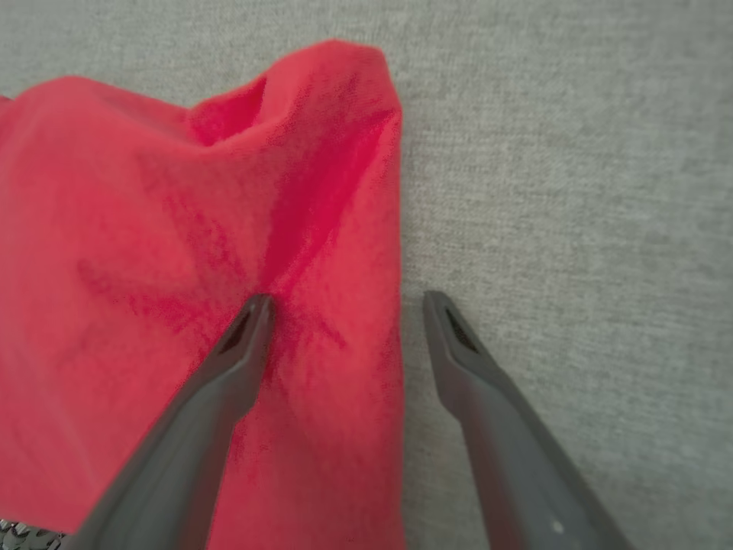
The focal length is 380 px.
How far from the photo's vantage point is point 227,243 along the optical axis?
0.105 meters

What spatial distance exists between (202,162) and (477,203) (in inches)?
2.89

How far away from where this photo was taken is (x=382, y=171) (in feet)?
0.332

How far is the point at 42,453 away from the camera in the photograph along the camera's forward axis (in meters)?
0.118

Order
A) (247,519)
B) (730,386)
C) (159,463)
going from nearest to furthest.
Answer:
(159,463), (730,386), (247,519)

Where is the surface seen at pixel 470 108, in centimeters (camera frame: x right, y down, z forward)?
(2.8, -4.5, 10.3)

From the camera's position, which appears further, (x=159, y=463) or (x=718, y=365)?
(x=718, y=365)

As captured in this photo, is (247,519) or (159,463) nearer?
(159,463)

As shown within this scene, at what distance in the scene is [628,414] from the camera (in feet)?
0.297

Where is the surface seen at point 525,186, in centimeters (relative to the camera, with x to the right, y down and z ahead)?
(4.0, -2.2, 9.8)

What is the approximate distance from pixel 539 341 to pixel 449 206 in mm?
40

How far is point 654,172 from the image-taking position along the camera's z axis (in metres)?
0.092

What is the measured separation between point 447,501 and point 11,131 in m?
0.179

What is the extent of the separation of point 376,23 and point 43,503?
0.659 ft

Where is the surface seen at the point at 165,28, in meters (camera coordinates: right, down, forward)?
(-0.077, -0.095, 0.136)

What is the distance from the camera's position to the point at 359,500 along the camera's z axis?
0.102 metres

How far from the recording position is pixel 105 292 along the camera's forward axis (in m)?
0.103

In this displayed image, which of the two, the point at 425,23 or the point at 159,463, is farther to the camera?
the point at 425,23

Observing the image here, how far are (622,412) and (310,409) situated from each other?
0.250 ft

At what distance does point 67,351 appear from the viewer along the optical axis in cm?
10.3

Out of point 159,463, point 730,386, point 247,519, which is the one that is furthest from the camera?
point 247,519

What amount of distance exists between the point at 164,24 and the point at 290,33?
58mm

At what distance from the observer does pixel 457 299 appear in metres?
0.101
